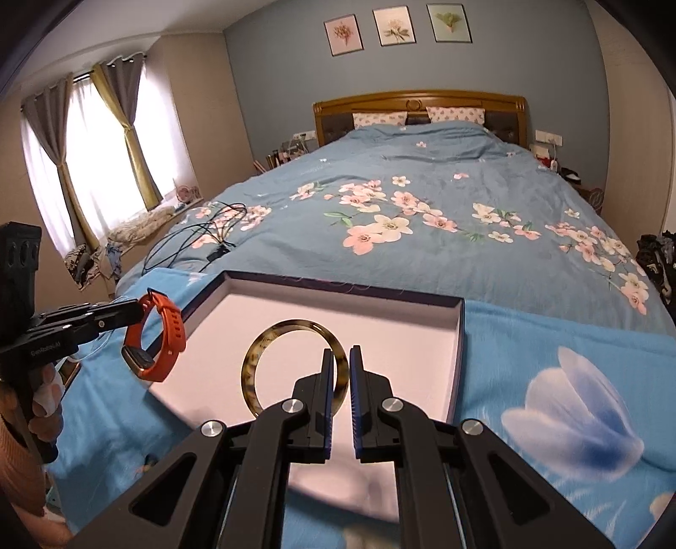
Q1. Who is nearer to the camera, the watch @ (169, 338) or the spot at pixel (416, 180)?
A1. the watch @ (169, 338)

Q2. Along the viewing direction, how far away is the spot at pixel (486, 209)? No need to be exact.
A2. approximately 638 mm

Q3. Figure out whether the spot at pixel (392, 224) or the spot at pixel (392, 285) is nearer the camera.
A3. the spot at pixel (392, 285)

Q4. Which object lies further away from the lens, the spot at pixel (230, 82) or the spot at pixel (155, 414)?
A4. the spot at pixel (230, 82)

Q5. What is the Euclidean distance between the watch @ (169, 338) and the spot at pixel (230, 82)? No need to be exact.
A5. approximately 3109 mm

